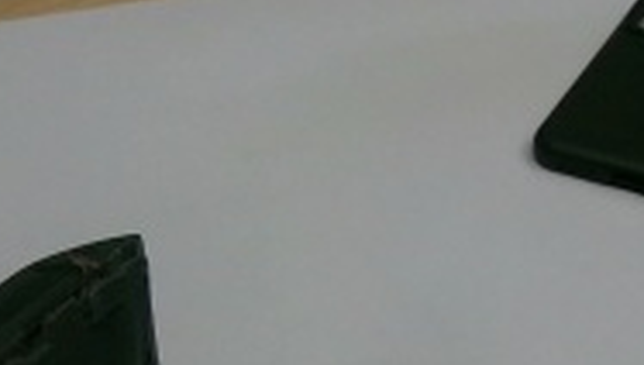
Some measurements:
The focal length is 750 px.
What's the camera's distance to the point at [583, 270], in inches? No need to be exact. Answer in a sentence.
The point at [583, 270] lies at roughly 9 inches from the camera.
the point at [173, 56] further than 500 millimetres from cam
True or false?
false
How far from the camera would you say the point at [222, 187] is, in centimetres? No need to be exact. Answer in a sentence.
The depth of the point at [222, 187] is 27 centimetres.
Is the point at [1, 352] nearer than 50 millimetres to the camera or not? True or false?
false
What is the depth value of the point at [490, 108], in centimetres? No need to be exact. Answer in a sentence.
From the lens, the point at [490, 108] is about 30 centimetres away.
